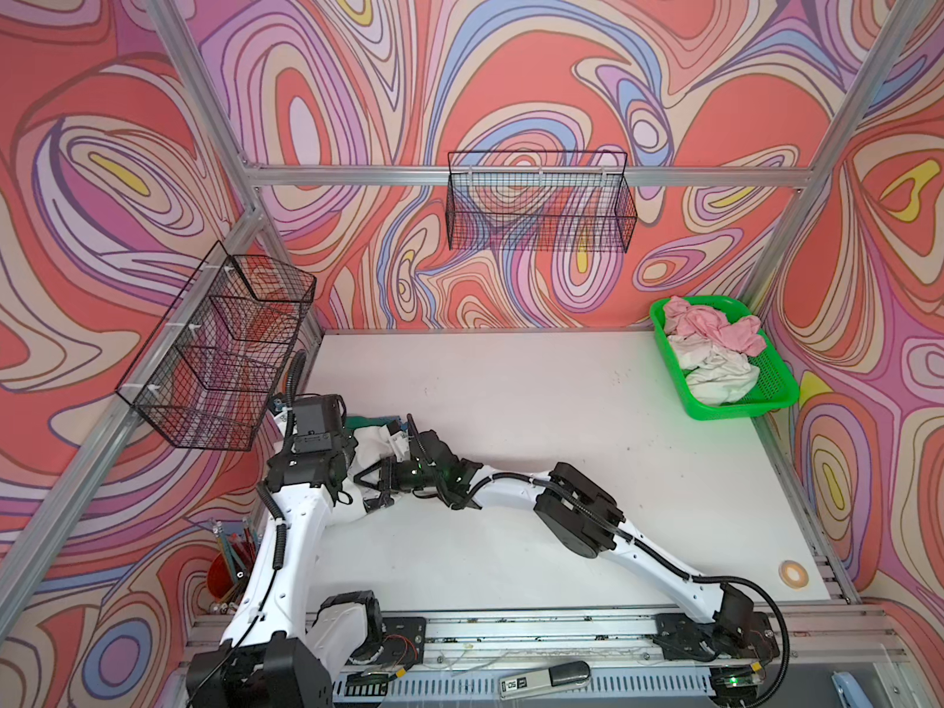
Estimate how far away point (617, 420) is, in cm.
112.2
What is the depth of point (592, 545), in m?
0.636
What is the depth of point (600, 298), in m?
1.211
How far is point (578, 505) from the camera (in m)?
0.686
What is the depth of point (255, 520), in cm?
93.2
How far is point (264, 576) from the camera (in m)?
0.440
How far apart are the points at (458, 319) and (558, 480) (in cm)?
69.5
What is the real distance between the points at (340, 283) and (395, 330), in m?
0.203
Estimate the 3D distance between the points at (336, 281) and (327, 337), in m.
0.184
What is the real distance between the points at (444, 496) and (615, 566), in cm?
31.9
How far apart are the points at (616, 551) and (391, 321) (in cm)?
89.3
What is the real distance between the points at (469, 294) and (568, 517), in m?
0.731
